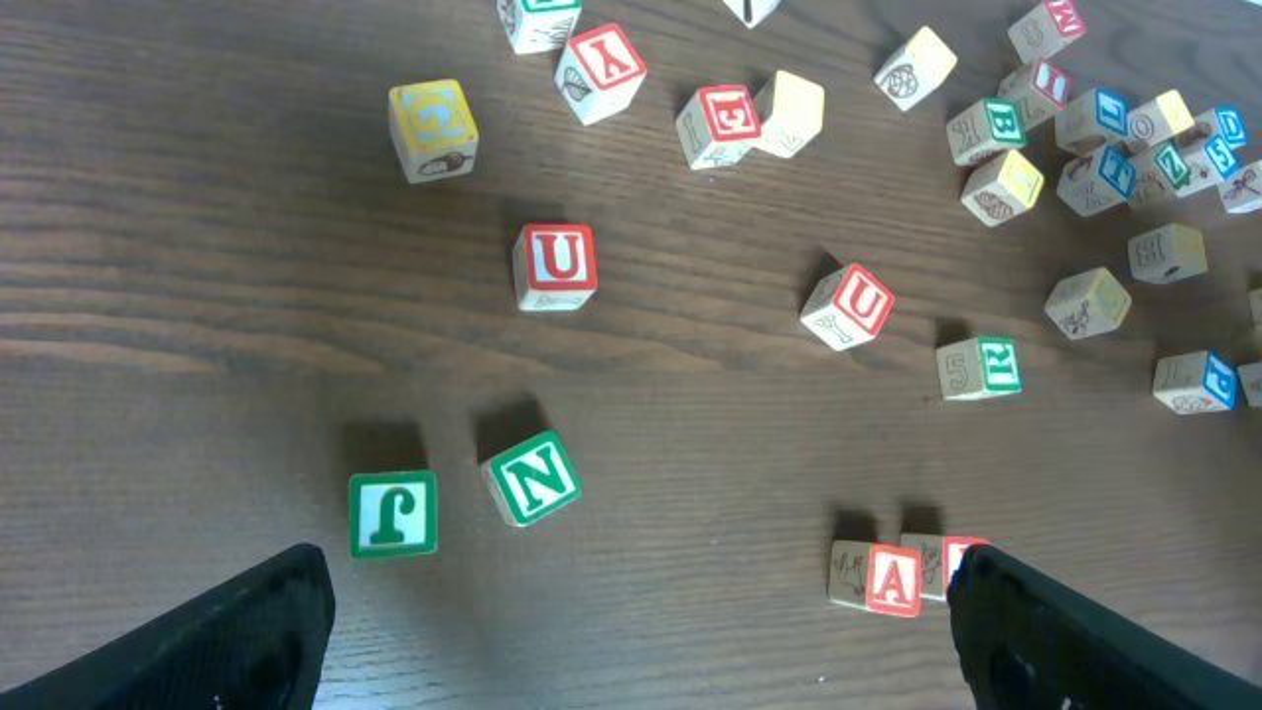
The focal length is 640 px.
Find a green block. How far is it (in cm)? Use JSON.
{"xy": [533, 476], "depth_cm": 25.2}
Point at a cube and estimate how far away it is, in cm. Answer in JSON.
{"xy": [602, 70], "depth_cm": 30.4}
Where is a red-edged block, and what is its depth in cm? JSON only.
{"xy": [896, 563], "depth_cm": 30.0}
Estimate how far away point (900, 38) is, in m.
0.42
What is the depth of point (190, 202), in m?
0.26
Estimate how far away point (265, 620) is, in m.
0.08
